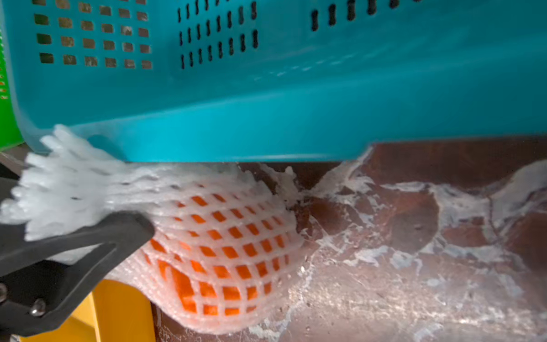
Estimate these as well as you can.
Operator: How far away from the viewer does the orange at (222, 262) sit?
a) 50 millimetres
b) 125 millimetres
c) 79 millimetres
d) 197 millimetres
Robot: b
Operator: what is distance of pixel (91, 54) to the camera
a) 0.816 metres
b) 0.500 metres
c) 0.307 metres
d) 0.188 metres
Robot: d
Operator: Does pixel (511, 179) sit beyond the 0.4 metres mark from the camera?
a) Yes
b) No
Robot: b
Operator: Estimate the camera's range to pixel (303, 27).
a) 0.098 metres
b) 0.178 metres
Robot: b
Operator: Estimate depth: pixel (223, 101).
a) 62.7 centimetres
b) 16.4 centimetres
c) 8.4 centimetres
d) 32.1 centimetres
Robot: c
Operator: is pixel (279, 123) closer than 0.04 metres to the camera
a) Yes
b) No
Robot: b
